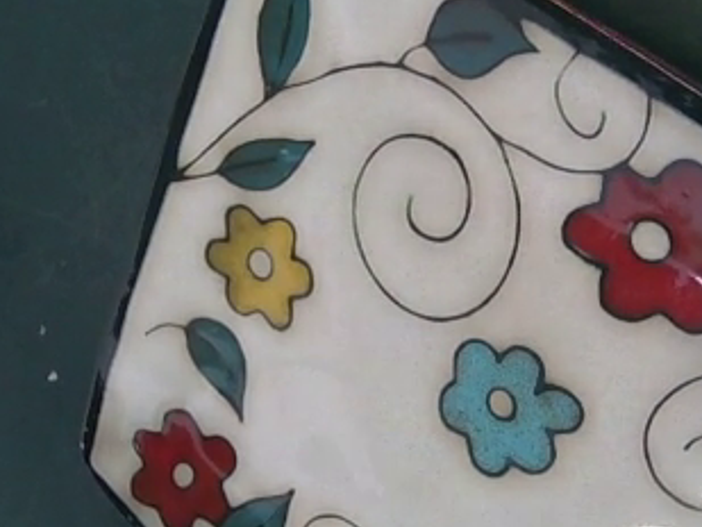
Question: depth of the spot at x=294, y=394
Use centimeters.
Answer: 25 cm

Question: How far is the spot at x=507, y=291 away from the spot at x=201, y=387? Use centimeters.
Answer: 11 cm

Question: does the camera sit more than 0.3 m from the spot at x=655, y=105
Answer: no

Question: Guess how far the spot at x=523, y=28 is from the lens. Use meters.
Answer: 0.18 m

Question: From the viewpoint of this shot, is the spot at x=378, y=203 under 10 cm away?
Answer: no

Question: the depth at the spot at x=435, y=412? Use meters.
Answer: 0.22 m

